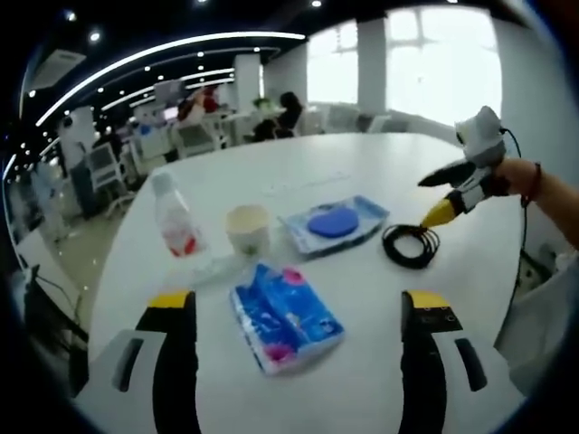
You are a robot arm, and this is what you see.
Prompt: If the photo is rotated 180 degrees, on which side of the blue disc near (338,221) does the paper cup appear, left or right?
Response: Right.

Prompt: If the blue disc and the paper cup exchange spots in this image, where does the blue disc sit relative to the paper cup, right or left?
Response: Left.

